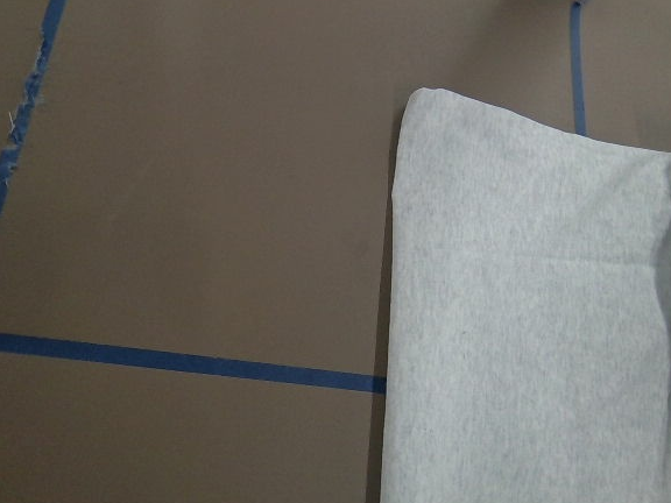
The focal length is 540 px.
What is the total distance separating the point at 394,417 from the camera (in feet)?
1.076

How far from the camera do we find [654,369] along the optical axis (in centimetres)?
38.3

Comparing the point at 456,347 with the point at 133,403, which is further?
the point at 456,347

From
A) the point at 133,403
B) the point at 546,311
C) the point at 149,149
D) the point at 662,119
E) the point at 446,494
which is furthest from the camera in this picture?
the point at 662,119

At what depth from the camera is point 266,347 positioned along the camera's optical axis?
32.5 centimetres

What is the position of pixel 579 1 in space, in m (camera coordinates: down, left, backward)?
(-0.221, -0.215, -0.478)

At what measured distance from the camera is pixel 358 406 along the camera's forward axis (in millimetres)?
328

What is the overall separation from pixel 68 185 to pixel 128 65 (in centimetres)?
9.3

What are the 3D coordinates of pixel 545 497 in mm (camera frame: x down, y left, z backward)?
(154, -131, -338)

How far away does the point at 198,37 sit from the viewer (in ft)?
1.240

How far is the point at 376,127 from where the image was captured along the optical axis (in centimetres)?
39.0

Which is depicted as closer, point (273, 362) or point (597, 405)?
point (273, 362)

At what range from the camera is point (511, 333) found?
0.367 metres

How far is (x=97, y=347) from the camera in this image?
0.304m

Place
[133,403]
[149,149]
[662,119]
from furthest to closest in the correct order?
[662,119]
[149,149]
[133,403]

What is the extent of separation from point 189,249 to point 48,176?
0.310 feet

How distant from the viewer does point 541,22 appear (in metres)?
0.460

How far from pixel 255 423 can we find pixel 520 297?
19.8 cm

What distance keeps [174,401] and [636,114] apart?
42.4 cm

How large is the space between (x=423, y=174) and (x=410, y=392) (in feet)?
0.504

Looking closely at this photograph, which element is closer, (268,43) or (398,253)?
(398,253)

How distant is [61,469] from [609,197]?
0.414 metres

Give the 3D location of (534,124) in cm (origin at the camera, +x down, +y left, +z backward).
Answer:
(-10.0, -15.5, -42.4)
